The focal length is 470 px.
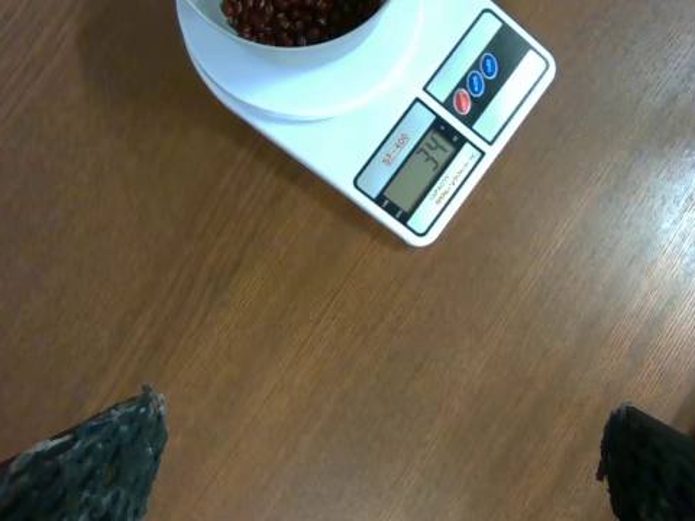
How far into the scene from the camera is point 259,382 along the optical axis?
305 mm

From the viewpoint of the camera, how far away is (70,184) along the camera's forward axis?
0.316 meters

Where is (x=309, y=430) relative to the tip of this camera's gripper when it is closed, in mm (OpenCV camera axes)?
(-32, 74, 207)

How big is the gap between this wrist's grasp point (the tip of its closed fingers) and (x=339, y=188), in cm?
20.7

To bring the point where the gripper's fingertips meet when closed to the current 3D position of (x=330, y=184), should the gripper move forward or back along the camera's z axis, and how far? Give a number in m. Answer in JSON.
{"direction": "forward", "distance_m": 0.195}

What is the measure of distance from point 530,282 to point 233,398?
0.205 metres

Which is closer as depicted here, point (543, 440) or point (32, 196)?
point (543, 440)

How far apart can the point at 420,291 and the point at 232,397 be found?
137mm

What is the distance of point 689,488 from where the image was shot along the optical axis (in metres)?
0.068

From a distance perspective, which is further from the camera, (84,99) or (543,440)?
(84,99)

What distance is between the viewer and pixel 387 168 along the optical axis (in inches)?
11.29

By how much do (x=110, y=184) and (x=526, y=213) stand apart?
27.0 cm

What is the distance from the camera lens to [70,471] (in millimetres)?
72

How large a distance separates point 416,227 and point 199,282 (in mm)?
142

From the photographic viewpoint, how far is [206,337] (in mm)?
308

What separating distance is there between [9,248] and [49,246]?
0.025m

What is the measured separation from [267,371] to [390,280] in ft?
0.320

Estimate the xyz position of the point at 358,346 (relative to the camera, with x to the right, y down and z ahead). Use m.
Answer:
(0.008, 0.055, 0.303)

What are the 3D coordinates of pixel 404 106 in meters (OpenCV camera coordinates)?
(0.036, -0.095, 0.286)

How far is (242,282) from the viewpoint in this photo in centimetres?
30.8

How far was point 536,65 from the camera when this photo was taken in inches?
11.43

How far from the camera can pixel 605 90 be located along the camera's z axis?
0.998 feet

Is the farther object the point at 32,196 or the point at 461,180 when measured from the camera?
the point at 32,196

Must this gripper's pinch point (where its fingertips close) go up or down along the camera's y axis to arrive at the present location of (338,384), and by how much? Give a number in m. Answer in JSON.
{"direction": "down", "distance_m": 0.045}

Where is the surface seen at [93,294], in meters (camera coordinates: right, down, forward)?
(-0.159, 0.022, 0.312)
